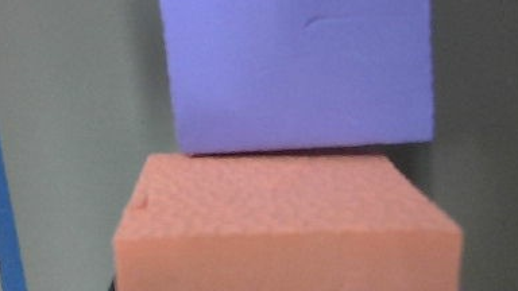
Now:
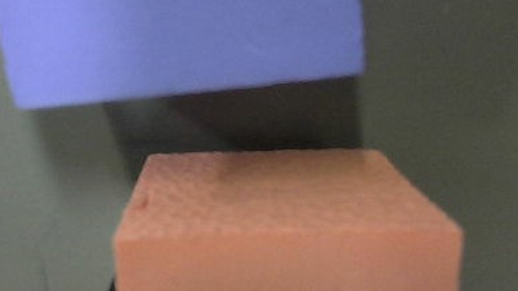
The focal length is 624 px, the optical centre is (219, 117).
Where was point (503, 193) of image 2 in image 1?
[508, 250]
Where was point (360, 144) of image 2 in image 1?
hidden
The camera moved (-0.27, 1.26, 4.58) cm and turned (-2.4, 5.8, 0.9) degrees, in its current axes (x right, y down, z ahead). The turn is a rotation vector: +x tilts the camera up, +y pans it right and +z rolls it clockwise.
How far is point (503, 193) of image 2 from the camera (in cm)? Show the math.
Same point in image 1: (508, 250)
Lens distortion: small
With the camera's turn undone = (508, 250) rotated by (2.4, -5.8, -0.9) degrees = (434, 214)
Parallax in x = 434 − 503 = -69 px
Pixels from centre = 434 − 219 = 215 px
Depth = (focal length × move right − pixels from centre × move ahead) / parallax = (624 × (-0.27) − 215 × 4.58) / (-69) = (-168.48 − 984.7) / (-69) = -1153.18 / (-69) = 16.7 cm
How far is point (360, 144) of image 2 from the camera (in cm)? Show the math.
Same point in image 1: hidden, so can't triangulate
Depth by eye ≈ 16.4 cm
